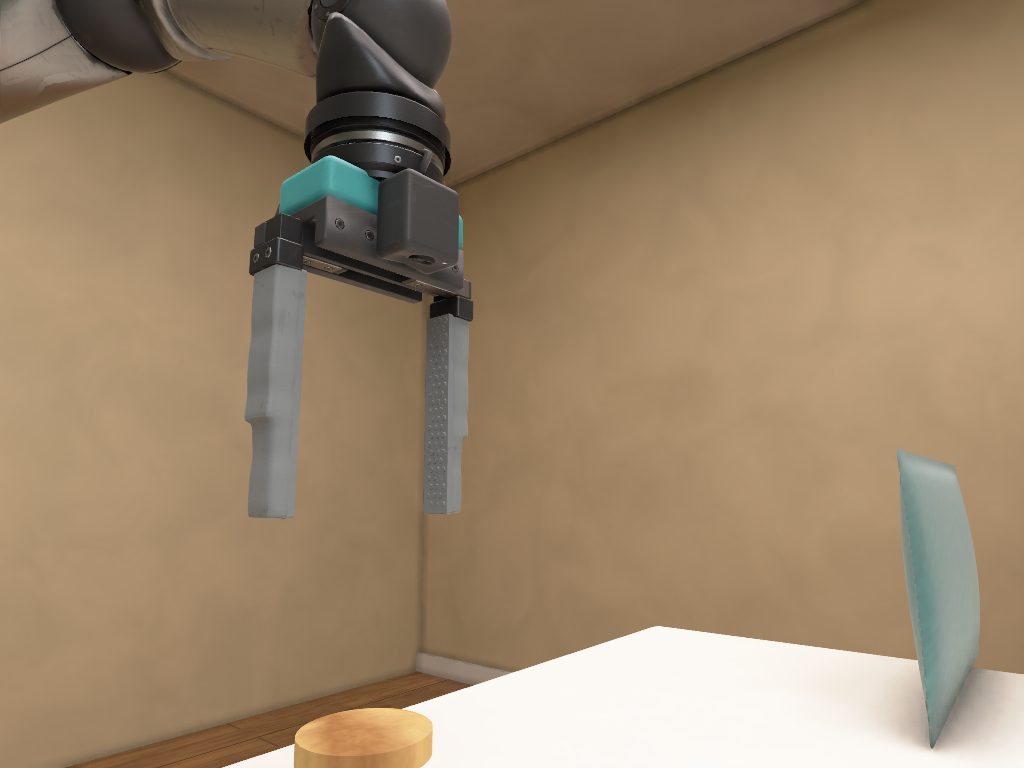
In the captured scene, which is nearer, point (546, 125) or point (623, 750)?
point (623, 750)

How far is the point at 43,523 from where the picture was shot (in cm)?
220.4

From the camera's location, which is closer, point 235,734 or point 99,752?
point 99,752

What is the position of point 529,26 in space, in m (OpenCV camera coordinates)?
(0.068, -1.392, 2.475)

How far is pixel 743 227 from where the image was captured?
254.7cm

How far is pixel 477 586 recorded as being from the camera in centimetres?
320.0

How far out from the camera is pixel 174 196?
2686mm

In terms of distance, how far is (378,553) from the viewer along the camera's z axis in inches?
128.53

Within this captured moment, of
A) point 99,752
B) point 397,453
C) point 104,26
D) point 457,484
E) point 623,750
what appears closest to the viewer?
point 457,484

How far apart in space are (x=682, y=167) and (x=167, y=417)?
2392 mm

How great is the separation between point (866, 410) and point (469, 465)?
1884mm

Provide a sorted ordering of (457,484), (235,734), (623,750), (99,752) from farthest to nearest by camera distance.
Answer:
1. (235,734)
2. (99,752)
3. (623,750)
4. (457,484)

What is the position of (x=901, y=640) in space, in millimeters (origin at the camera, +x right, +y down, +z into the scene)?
(1242, 818, 2026)

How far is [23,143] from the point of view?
2.29 m

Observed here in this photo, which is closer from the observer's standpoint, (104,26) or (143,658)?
(104,26)

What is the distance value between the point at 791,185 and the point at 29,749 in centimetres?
333.7

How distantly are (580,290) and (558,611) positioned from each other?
4.876 feet

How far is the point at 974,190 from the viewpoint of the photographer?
2.06 m

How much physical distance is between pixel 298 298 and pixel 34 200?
2.69 metres

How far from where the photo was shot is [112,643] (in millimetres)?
2318

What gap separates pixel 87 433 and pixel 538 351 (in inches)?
75.07

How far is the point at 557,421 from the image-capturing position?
3.02m

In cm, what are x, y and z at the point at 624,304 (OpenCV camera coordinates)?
(50.6, -35.8, 286.0)
